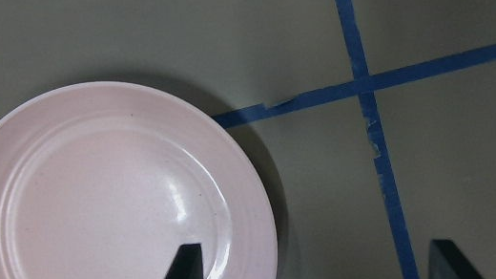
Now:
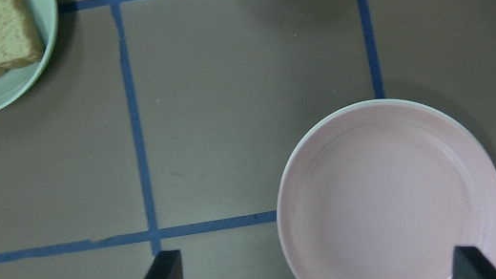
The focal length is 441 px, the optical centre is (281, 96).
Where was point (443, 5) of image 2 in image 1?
out of view
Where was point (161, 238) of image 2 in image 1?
[381, 86]
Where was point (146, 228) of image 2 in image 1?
[354, 74]
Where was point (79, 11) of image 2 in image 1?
out of view
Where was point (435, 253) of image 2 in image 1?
out of view
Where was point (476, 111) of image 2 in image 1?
out of view
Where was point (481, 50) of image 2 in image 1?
out of view
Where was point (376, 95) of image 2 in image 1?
out of view
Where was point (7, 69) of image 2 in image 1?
out of view
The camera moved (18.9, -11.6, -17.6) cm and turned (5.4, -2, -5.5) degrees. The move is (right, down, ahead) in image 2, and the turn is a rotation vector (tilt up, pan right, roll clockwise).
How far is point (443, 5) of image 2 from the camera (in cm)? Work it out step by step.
Same point in image 1: out of view, so can't triangulate
Depth ~ 42.9 cm
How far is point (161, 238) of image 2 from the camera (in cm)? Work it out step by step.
Same point in image 1: (381, 86)
Lens distortion: small
Without the rotation = (381, 86) rotated by (-5.4, 2, 5.5) degrees = (396, 138)
Disparity in x = 396 - 161 = 235 px
Pixels from centre = 396 - 281 = 115 px
Depth = (focal length * move right - pixels from centre * move ahead) / disparity = (441 * 18.9 - 115 * (-17.6)) / 235 = (8334.9 - (-2024)) / 235 = 10358.9 / 235 = 44.1 cm
